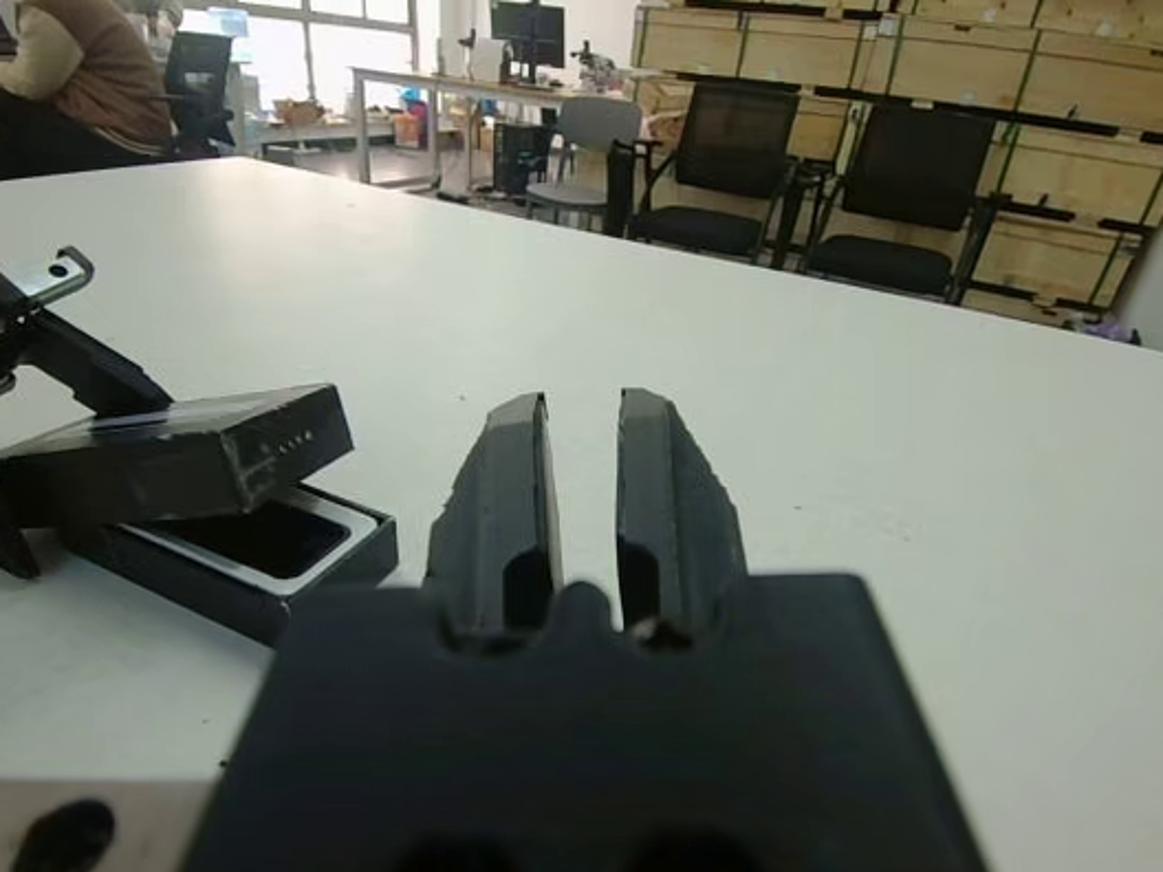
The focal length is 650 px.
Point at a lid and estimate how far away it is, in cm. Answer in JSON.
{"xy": [177, 452], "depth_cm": 19.2}
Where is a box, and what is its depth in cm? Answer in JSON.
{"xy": [287, 545], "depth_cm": 21.0}
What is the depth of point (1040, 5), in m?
2.286
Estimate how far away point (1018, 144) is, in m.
2.278
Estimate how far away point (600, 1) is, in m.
3.736
